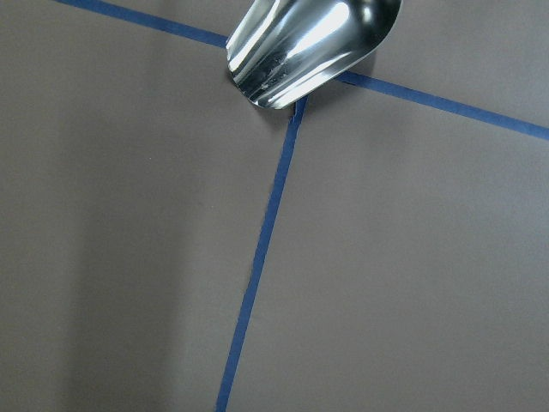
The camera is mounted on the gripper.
how far away is the surface at (x=359, y=130) from the camera in this shot Answer: 0.348 meters.
How far is the surface at (x=523, y=110) to the surface at (x=114, y=88)? Answer: 0.359 meters.
What's the distance from my viewpoint to the surface at (x=494, y=289)? Answer: 0.368 meters.
Can you measure the surface at (x=494, y=289) to the surface at (x=531, y=209)? Answer: 0.081 meters.
Less than 0.6 meters from the camera: is that where the surface at (x=531, y=209) is? Answer: Yes.
distance from camera to the surface at (x=523, y=110)? Answer: 0.355 meters.
